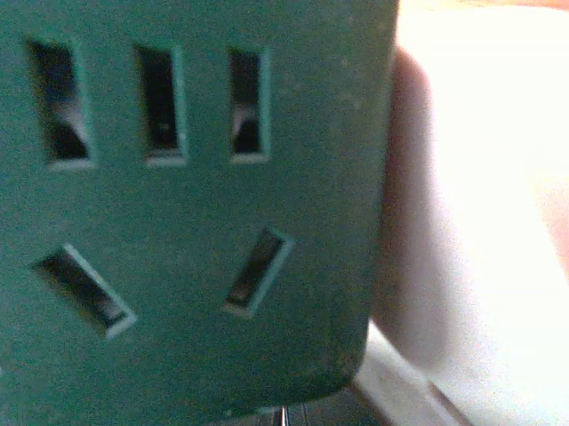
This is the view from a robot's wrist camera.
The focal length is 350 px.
At what distance from the camera does point 276,406 appear? Give it in mm. Reply in plain English. By my estimate, point 276,406 is 60 mm from the camera.
What is the distance between the camera and point 334,79? Give it in mm. Reply in plain English. Seen from the camera, point 334,79 lies at a depth of 48 mm.
How far does the camera sit from point 329,350? Give it in mm. Reply in plain English. Seen from the camera, point 329,350 lies at a depth of 60 mm.
